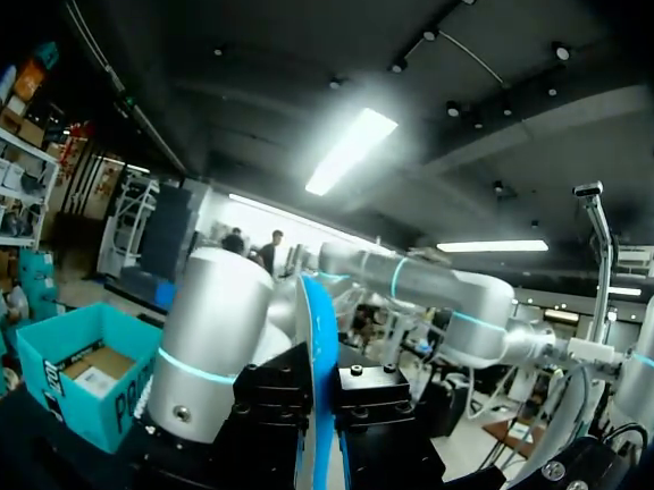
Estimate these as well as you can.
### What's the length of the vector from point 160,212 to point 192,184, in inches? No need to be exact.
131 inches.

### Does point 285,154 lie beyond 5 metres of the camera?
No.

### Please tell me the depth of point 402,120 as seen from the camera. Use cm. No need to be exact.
223 centimetres.

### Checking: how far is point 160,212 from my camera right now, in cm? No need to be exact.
158 centimetres.

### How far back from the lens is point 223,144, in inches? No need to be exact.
144 inches.

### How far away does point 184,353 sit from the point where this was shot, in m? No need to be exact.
0.16 metres.

